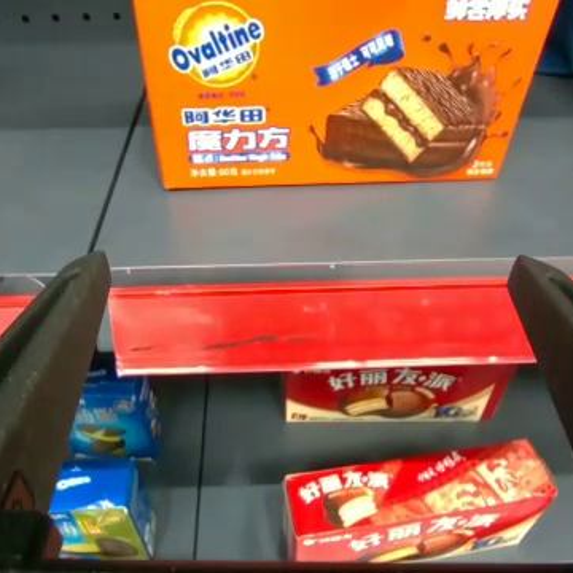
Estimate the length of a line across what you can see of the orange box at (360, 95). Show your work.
Physical size ~ 16.8 cm
Edge pixels: (147, 95), (526, 95)
Apparent size = 526 - 147 = 379 px
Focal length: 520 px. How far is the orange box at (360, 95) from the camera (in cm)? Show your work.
Distance = focal length * physical size / apparent size = 520 * 16.8 / 379 = 23.1 cm
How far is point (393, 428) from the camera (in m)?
0.61
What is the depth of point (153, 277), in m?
0.22
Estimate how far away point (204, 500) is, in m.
0.55
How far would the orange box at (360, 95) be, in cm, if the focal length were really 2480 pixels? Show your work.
Distance = focal length * physical size / apparent size = 2480 * 16.8 / 379 = 109.9 cm
